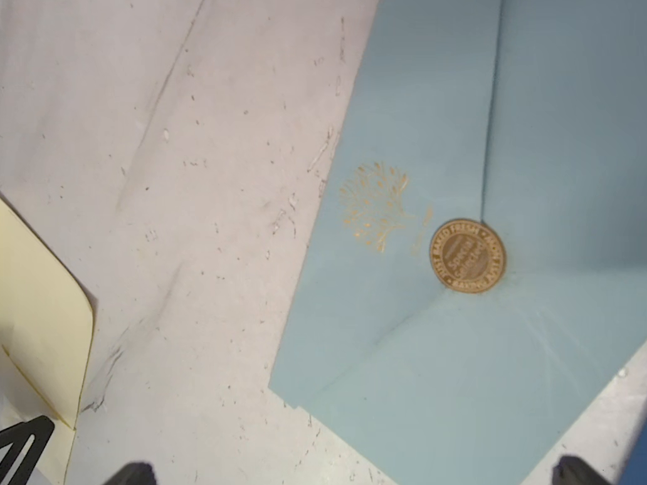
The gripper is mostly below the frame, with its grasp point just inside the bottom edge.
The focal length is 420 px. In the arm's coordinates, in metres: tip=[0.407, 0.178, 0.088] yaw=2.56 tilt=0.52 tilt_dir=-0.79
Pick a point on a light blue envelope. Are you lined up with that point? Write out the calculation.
Light blue envelope: pixel (604, 17)
Spot straight below the gripper: (448, 326)
Offset right in the image ≈ 0.032 m
Offset up in the image ≈ 0.094 m
Image right, in the arm's axes = (cos(yaw), sin(yaw)) = (cos(2.56), sin(2.56)) = (-0.836, 0.549)
Image up, in the arm's axes = (-sin(yaw), cos(yaw)) = (-0.549, -0.836)
Move = offset right × image right + offset up × image up = 0.032 × (-0.836, 0.549) + 0.094 × (-0.549, -0.836) = (-0.078, -0.061) m
New position = tip + move = (0.407, 0.178) + (-0.078, -0.061) = (0.329, 0.117) m
Length of the move = √((-0.078)² + (-0.061)²) = 0.099 m
Lined up (within 0.02 m)? 0.099 ≥ 0.02, so no
